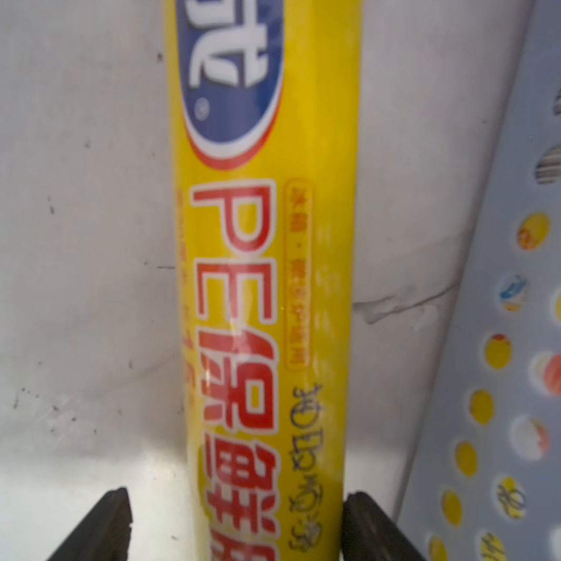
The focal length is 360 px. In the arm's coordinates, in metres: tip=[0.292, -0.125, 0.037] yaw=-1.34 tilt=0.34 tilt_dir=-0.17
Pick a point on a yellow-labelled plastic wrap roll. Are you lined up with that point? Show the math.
Yellow-labelled plastic wrap roll: pixel (264, 60)
Going straight down, the gripper lands at: (241, 512)
Error right in the picture ~ 0.003 m
Error up in the picture ~ 0.094 m
Picture right, in the arm's axes = (cos(yaw), sin(yaw)) = (cos(-1.34), sin(-1.34)) = (0.229, -0.973)
Picture up, in the arm's axes = (-sin(yaw), cos(yaw)) = (0.973, 0.229)
Move = error right * picture right + error up * picture up = 0.003 * (0.229, -0.973) + 0.094 * (0.973, 0.229) = (0.092, 0.019) m
Goal = tip + move = (0.292, -0.125) + (0.092, 0.019) = (0.384, -0.106) m
Distance to move = sqrt(0.092**2 + 0.019**2) = 0.094 m
Lined up (within 0.02 m)? 0.094 >= 0.02, so no
